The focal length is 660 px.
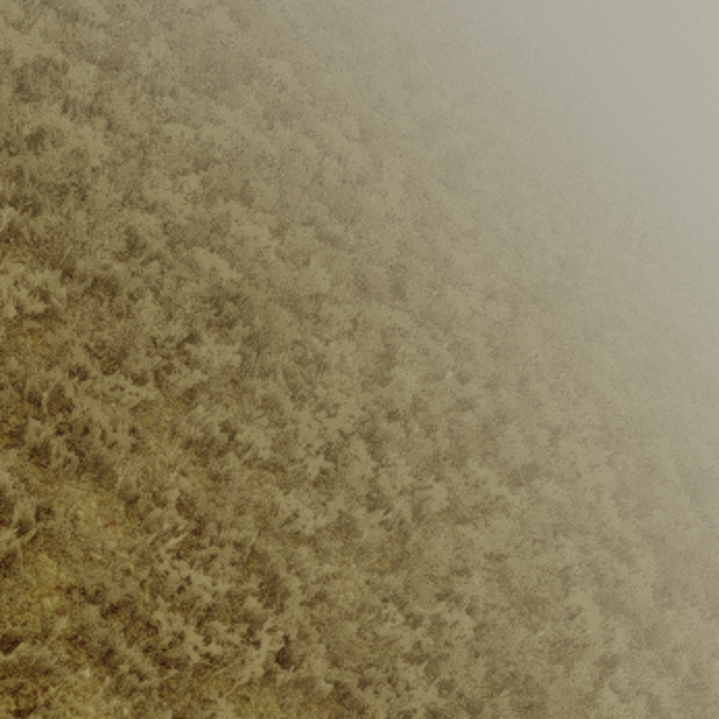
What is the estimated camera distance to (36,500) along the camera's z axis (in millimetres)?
4685

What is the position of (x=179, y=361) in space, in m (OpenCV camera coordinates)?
(-1.77, 0.05, 6.47)

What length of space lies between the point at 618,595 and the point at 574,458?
2379 millimetres

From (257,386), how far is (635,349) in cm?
1201

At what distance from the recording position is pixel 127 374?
6171mm

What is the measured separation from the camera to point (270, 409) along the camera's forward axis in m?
7.39

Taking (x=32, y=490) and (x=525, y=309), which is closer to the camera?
(x=32, y=490)

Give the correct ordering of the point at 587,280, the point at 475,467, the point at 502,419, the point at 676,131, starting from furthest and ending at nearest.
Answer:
the point at 676,131 > the point at 587,280 > the point at 502,419 > the point at 475,467

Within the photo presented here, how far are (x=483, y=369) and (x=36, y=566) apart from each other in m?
7.27

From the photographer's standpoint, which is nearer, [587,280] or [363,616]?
[363,616]

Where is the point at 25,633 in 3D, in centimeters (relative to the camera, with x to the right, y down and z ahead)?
(-219, 180, 414)

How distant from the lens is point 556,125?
93.5ft

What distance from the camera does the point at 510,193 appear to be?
1722 cm

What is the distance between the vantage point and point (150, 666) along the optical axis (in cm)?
447

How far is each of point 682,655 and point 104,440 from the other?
8.05 meters

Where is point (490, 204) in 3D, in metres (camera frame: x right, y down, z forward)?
(3.07, -3.59, 16.19)

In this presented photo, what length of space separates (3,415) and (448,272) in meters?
8.39

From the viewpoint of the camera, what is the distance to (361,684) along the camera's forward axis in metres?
5.58

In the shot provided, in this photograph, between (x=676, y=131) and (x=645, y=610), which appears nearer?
(x=645, y=610)

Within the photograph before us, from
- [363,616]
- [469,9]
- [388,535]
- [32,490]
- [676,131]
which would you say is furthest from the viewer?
[676,131]

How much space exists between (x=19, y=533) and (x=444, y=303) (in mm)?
7806

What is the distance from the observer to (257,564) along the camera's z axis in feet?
19.4
